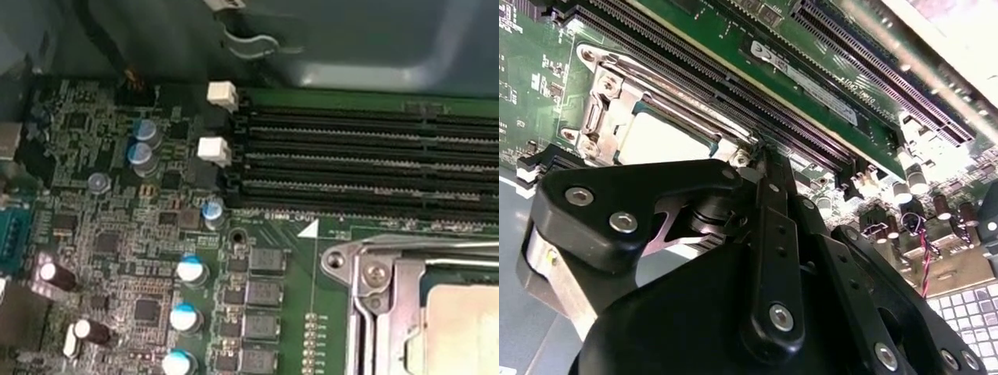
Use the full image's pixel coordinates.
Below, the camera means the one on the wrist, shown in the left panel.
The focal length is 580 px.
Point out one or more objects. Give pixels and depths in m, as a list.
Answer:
- cpu (495, 359): 0.158 m

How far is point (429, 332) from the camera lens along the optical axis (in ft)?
0.540

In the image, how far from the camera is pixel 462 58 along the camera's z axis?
185 millimetres

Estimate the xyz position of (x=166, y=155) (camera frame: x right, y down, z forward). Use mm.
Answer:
(-28, -11, 204)

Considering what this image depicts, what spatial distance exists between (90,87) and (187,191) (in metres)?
0.057

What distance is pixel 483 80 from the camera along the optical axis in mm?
192

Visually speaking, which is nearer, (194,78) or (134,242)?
(134,242)

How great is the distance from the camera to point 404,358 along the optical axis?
0.163 metres

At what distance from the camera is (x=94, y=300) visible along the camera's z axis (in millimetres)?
185

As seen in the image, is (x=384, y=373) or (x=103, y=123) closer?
(x=384, y=373)

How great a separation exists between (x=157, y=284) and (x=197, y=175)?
0.038 metres

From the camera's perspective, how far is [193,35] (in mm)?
191

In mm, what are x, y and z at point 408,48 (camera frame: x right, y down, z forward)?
(52, -45, 186)

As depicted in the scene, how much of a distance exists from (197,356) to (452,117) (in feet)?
0.380

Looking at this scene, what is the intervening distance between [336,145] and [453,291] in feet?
0.202

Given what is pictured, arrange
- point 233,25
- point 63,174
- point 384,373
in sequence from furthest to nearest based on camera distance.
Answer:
point 63,174, point 233,25, point 384,373

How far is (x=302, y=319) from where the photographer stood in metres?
0.177

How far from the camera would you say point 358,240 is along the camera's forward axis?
0.183 metres
